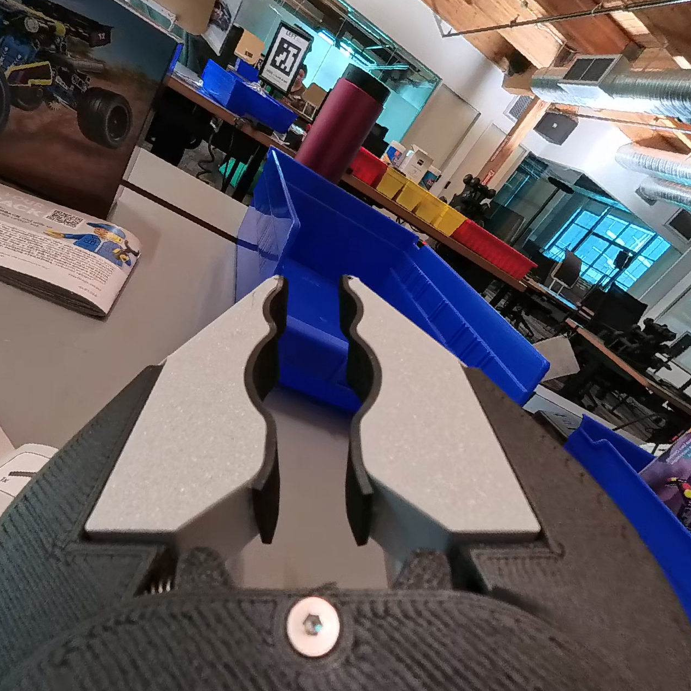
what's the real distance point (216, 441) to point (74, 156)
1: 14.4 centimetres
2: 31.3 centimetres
2
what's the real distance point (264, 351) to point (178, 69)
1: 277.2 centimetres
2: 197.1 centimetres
2
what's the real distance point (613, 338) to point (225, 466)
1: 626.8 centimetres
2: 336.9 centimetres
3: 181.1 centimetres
2
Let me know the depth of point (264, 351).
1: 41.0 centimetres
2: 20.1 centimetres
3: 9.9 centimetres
3
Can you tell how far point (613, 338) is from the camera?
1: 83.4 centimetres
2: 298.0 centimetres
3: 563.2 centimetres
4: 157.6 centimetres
2
